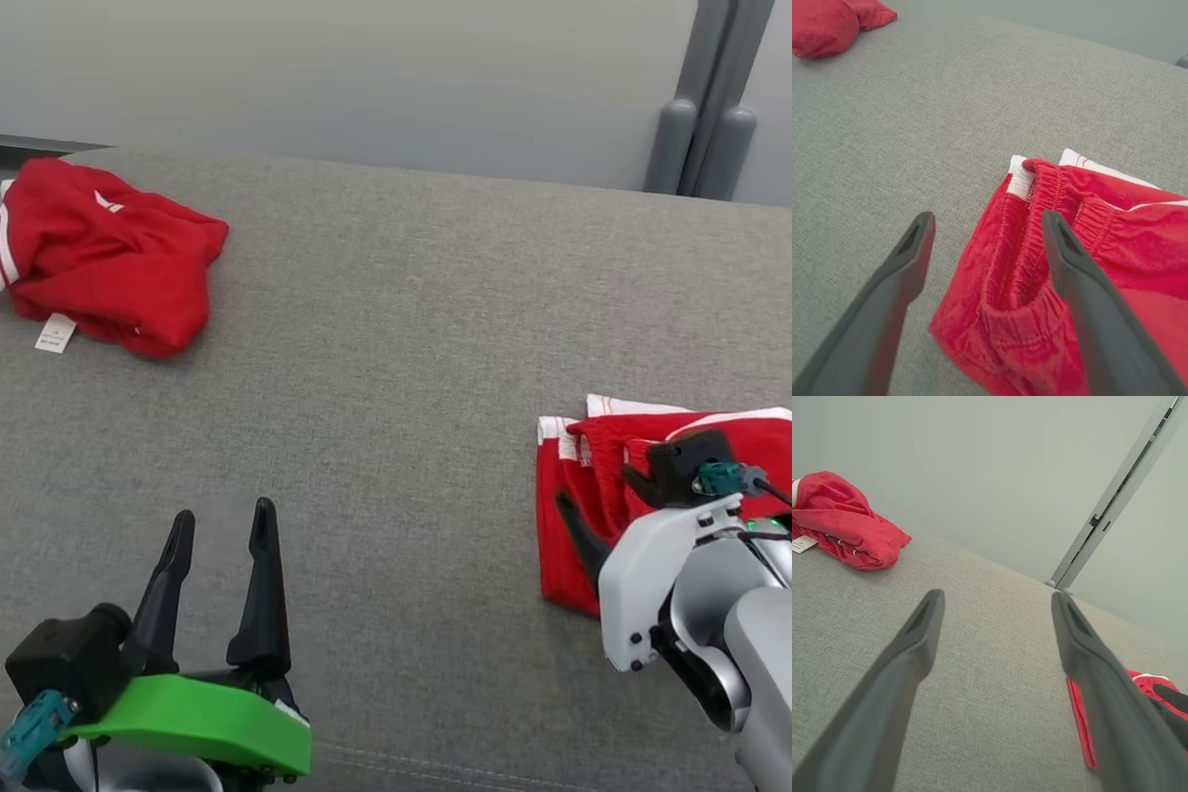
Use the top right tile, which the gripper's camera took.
> The folded garment near (1175, 247) nearer to the lens than pixel (943, 49)? Return a boolean.
true
> Camera distance of pixel (1019, 341) in mm? Leave out the unit.
113
> From the camera's point of view, is pixel (820, 328) or pixel (1017, 90) farther away?
pixel (1017, 90)
> Quick one: depth of pixel (1000, 290) in mm? Leave out the unit.
132
> Which of pixel (873, 126) and pixel (1049, 21) is the camera farther from?
pixel (1049, 21)
